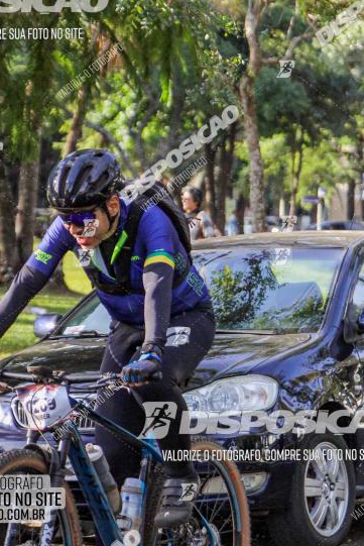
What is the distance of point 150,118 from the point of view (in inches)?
1677

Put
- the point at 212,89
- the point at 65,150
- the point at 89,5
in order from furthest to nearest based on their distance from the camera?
the point at 65,150 > the point at 212,89 > the point at 89,5

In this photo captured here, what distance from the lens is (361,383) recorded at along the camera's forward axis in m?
8.67

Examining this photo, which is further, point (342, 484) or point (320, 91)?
point (320, 91)

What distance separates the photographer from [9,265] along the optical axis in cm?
3113

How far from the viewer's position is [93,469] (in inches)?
214

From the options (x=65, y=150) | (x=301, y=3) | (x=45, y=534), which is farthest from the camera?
(x=65, y=150)

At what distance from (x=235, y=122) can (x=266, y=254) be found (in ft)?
115

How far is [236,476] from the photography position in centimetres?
618

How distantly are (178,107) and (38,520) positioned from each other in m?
36.7

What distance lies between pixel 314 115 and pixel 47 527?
4607 cm

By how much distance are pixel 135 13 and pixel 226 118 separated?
334 cm

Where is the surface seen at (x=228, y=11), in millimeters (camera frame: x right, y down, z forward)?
(858, -4837, 28915)

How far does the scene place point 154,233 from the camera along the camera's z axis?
5.65m

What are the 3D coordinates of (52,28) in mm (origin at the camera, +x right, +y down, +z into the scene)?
(-1174, -2220, 14151)

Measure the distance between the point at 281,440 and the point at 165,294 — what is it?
2621 millimetres

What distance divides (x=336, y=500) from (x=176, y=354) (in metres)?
2.73

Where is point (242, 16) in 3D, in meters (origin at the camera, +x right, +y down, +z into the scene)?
(1.19, -5.05, 30.80)

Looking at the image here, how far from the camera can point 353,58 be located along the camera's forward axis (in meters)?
52.2

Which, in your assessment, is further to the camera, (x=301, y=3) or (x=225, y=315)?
(x=301, y=3)

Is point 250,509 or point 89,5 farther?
point 89,5

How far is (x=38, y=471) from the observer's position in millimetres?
5243

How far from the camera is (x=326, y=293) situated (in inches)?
347
